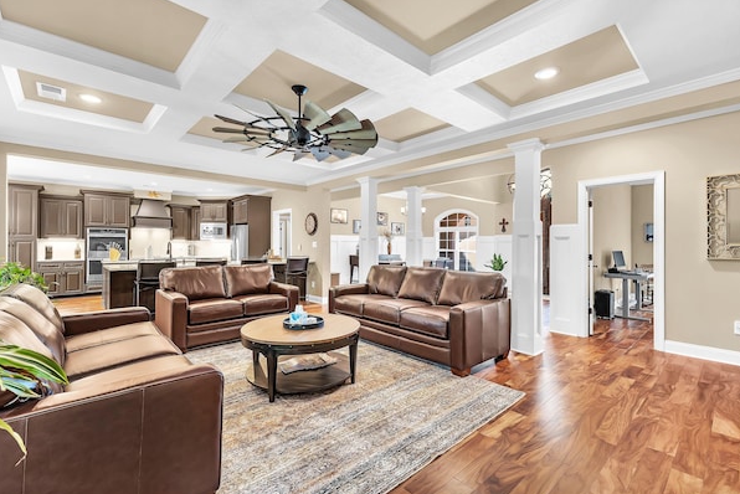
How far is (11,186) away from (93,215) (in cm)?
140

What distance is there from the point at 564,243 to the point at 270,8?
4.34 metres

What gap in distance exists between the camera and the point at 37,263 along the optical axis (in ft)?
24.9

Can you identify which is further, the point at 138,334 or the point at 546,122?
the point at 546,122

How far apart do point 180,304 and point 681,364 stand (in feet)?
16.8

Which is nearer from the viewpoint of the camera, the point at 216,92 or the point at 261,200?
the point at 216,92

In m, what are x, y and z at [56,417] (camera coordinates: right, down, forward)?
(-1.10, 0.60, 1.29)

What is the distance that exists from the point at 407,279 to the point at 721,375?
10.2 feet

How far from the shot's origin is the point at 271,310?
4.69 meters

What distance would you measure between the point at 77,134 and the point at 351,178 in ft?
12.6

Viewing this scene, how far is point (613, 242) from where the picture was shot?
6.36 m

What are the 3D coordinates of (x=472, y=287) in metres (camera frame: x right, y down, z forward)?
(1.13, 0.44, 3.99)

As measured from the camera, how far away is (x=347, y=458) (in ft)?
6.70

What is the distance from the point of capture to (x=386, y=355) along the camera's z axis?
3.82 metres

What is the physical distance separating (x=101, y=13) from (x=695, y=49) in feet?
12.9

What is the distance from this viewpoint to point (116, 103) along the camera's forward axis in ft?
12.2

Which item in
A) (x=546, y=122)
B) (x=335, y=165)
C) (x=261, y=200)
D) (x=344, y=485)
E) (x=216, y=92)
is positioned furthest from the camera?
(x=261, y=200)

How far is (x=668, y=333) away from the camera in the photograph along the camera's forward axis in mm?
3934

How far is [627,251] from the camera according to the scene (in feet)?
22.6

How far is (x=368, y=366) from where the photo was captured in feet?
11.4

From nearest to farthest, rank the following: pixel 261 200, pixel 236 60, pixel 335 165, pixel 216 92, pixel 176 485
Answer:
1. pixel 176 485
2. pixel 236 60
3. pixel 216 92
4. pixel 335 165
5. pixel 261 200

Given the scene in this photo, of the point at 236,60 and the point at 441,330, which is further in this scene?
the point at 441,330

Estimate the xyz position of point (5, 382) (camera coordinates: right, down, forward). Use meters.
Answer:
(-0.92, 0.34, 0.92)
